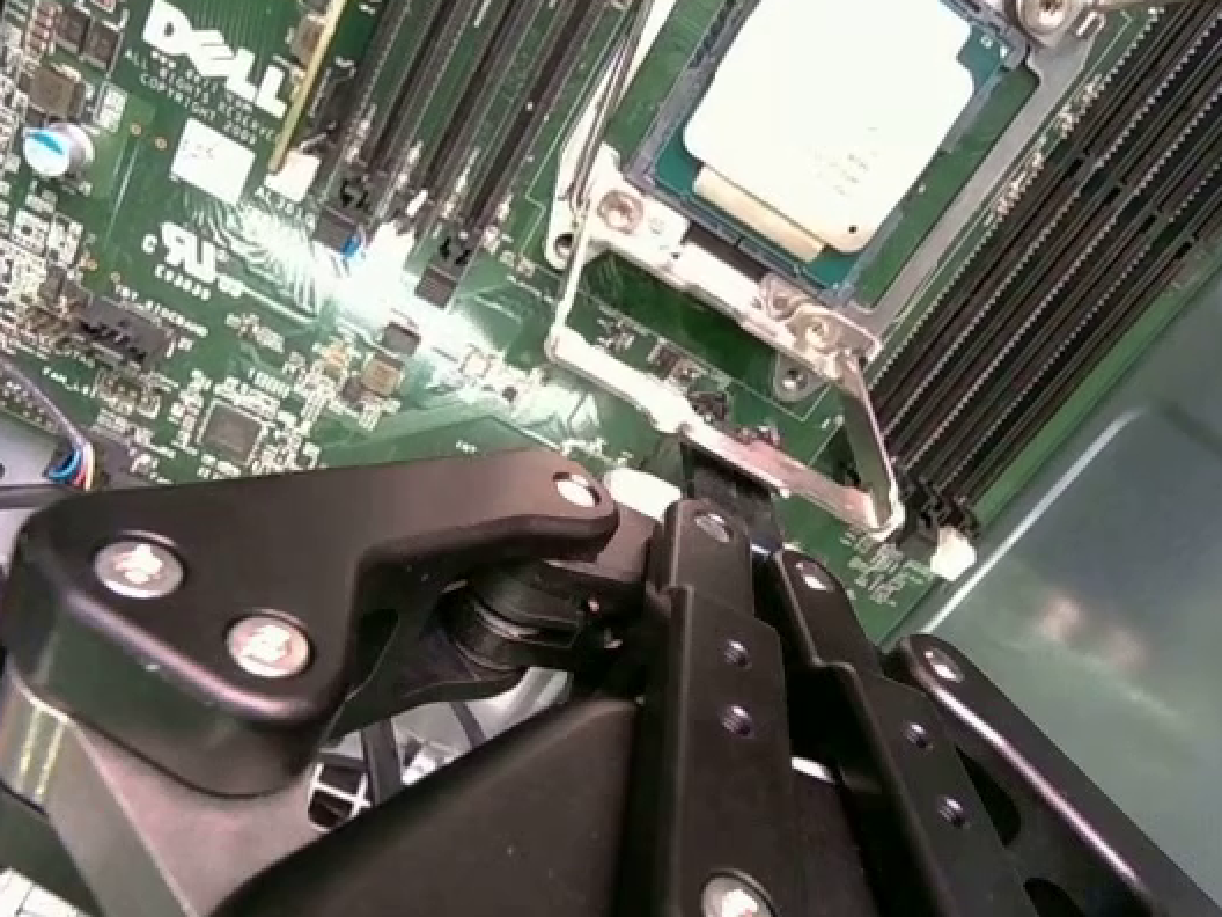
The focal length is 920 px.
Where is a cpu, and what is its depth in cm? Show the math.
Position in the image: (838, 100)
Opposite edges: (734, 41), (927, 165)
Size in the image = sqrt((927 - 734)^2 + (165 - 41)^2) = 229 px
Physical size ≈ 4.2 cm
Distance = focal length * physical size / size in the image = 920 * 4.2 / 229 = 16.9 cm
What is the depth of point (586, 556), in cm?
11.6
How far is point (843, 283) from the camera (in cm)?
18.5
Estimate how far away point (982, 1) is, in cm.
16.0
